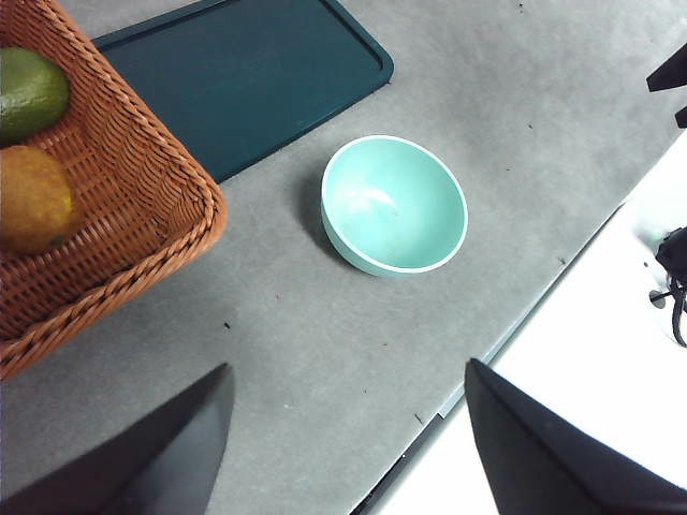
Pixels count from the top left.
Along the camera's viewing axis, the wicker basket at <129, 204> is 36.0 centimetres out.
The off-center distance of the green fruit at <30, 91> from the gripper centerline is 21.2 centimetres to the left.
The along-axis distance from the fingertips to the small brownish-orange fruit at <34, 199> works out to 18.3 centimetres.
Straight-line range from the fingertips to the dark tray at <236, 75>: 38.8 centimetres.
Pointing the fingers straight at the small brownish-orange fruit at <34, 199> calls for a shift of 19.2 centimetres to the left and 0.1 centimetres up.
In the left-right direction, the bowl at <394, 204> is displaced from the claw by 3.7 centimetres to the right.
The left-right offset of the wicker basket with respect to the end effector is 16.4 centimetres to the left.
In gripper coordinates, the vertical delta from the gripper's pointing axis to the green fruit at <30, 91> is 6.1 centimetres up.
